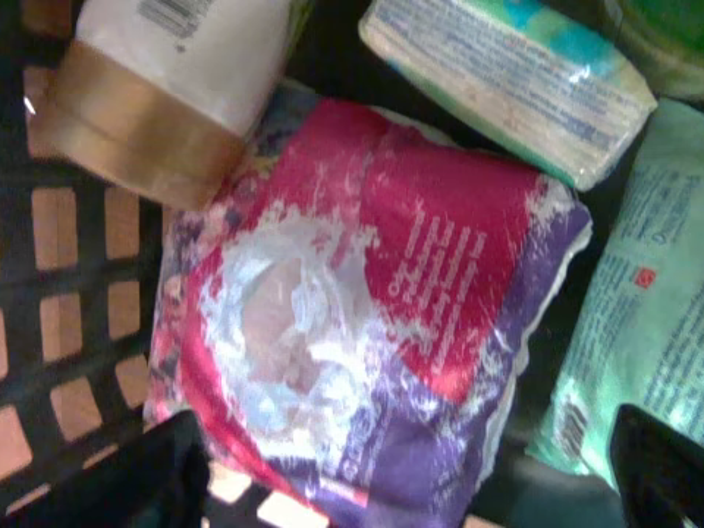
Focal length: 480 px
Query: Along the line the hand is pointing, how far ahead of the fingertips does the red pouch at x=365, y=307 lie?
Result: About 1.7 in.
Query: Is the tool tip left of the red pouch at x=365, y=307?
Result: No.
